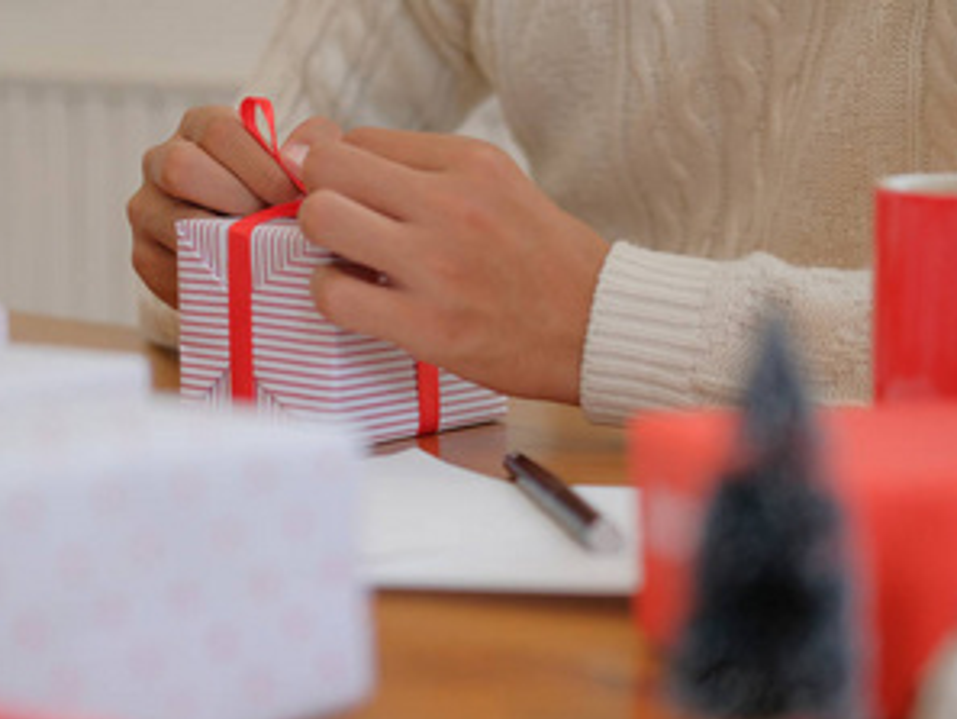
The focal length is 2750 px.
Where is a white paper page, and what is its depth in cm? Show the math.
Location: (481, 533)
Edge pixels: (365, 514), (636, 559)
Size in pixels = √((636 - 365)² + (559 - 514)²) = 275 px
Physical size ≈ 9.2 cm
Depth = focal length × physical size / size in pixels = 2750 × 9.2 / 275 = 92.0 cm
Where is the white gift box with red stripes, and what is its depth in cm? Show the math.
Location: (304, 343)
Edge pixels: (178, 262), (491, 420)
Size in pixels = √((491 - 178)² + (420 - 262)²) = 351 px
Physical size ≈ 14.1 cm
Depth = focal length × physical size / size in pixels = 2750 × 14.1 / 351 = 110.5 cm
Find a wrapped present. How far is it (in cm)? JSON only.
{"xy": [881, 501], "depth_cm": 74.3}
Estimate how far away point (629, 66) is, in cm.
151.2
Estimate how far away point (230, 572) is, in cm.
73.5
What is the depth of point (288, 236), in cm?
110.1
